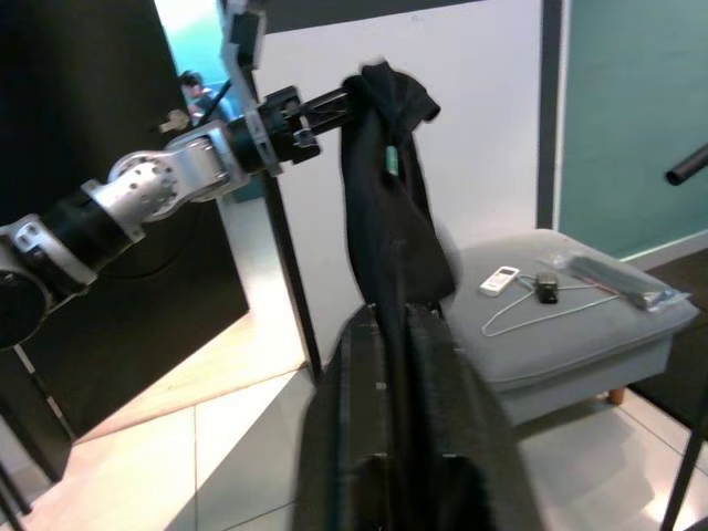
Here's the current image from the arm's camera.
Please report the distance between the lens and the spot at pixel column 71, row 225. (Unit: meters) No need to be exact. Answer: About 0.32 meters.
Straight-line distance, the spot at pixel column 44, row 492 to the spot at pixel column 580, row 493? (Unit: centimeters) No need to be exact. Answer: About 126 centimeters.
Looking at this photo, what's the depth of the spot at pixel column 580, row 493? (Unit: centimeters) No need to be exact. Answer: About 92 centimeters.
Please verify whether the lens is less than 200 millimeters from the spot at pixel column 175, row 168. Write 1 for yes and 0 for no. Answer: 0
